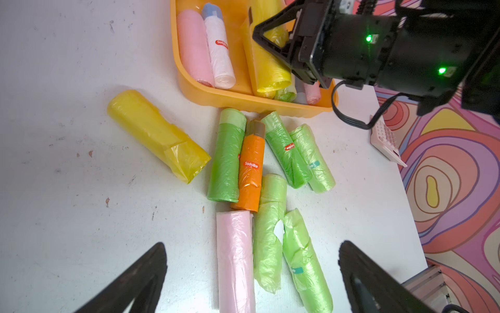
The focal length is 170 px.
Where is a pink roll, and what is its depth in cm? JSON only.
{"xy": [235, 256], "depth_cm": 23.4}
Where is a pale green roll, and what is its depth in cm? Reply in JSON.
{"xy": [308, 276], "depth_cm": 28.0}
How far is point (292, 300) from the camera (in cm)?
30.0
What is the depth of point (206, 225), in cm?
26.8
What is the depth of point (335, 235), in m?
0.380
